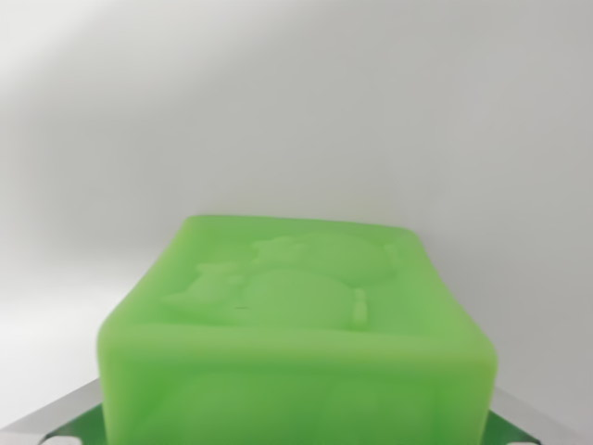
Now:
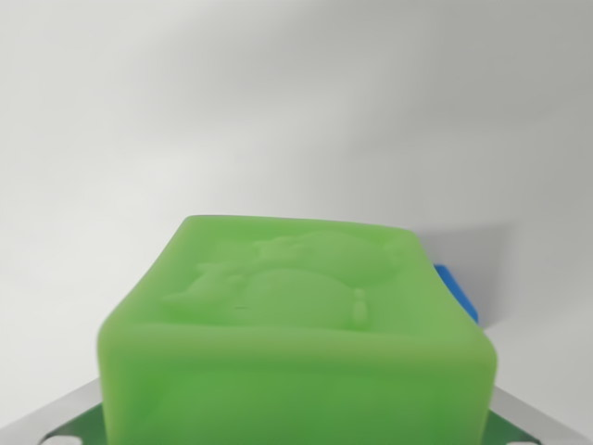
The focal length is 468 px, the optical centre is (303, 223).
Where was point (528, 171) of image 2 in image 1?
out of view
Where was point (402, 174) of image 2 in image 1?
out of view
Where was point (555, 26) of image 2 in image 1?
out of view
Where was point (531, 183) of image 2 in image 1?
out of view
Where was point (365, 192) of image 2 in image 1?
out of view
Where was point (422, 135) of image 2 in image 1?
out of view
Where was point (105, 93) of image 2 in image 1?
hidden
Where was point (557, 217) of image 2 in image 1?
out of view
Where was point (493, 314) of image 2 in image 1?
out of view
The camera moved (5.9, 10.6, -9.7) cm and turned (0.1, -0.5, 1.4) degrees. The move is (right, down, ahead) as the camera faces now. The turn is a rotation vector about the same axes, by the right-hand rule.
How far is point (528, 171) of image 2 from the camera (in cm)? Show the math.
In image 1: out of view, so can't triangulate
Depth ≈ 23.2 cm
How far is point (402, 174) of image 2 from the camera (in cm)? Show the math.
In image 1: out of view, so can't triangulate
Depth ≈ 23.2 cm
